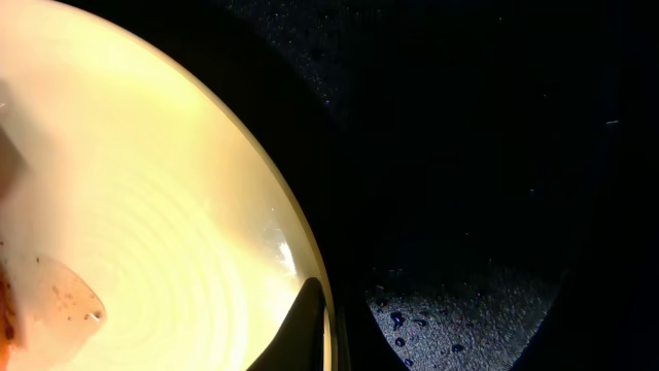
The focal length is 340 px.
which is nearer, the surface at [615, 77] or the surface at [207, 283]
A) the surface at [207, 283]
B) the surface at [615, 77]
B)
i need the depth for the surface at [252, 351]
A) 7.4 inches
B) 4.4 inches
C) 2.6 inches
B)
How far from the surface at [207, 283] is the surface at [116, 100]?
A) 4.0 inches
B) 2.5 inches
B)
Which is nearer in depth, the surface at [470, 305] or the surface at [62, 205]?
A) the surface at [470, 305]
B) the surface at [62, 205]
A)
